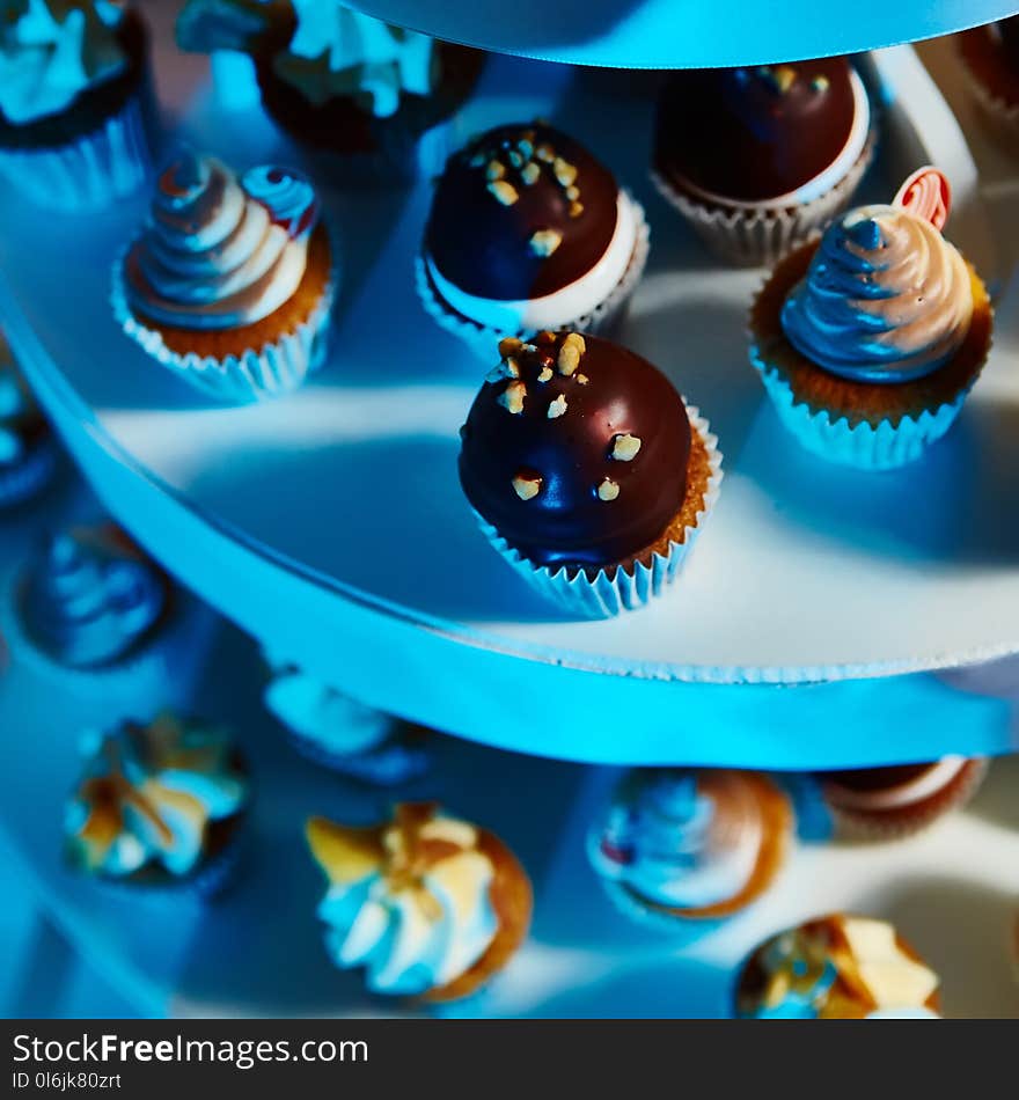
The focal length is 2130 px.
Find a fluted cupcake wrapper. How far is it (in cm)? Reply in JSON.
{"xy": [616, 579], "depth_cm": 50.1}
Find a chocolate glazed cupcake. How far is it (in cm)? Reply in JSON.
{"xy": [587, 471], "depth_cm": 48.4}
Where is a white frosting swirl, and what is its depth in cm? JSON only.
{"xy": [220, 244], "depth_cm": 53.3}
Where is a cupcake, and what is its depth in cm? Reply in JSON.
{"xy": [873, 332], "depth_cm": 50.6}
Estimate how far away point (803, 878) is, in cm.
67.1
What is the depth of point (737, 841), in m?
0.634
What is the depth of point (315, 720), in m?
0.683
